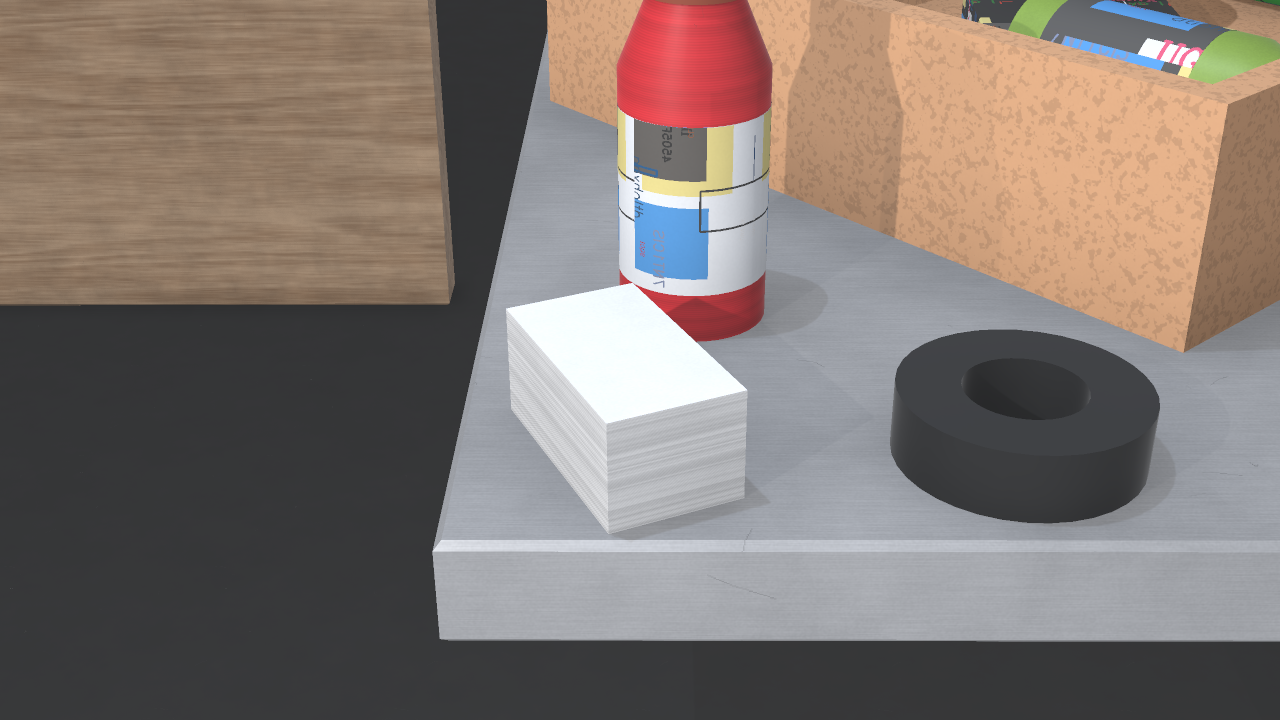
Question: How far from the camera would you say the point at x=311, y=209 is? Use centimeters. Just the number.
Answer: 230.1

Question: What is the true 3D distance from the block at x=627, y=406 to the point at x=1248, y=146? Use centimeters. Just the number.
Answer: 19.7

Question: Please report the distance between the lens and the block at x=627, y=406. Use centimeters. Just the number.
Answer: 36.3

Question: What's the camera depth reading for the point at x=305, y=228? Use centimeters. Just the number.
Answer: 231.6

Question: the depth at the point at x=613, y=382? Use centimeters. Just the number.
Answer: 37.3

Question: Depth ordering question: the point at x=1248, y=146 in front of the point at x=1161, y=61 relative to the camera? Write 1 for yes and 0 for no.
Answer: 1

